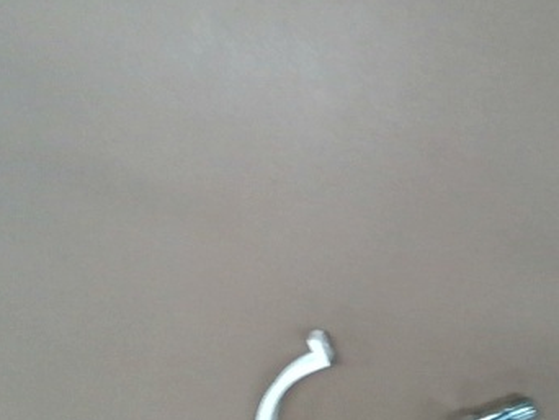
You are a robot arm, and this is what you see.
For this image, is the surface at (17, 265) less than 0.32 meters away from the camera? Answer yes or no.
no

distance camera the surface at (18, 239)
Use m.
I'd estimate 0.642 meters.

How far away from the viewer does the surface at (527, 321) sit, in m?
Its depth is about 0.503 meters.

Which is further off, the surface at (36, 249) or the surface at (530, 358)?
The surface at (36, 249) is farther.

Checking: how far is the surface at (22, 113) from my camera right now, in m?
The camera is 0.628 meters from the surface at (22, 113).

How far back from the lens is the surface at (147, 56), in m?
0.583 meters, roughly.

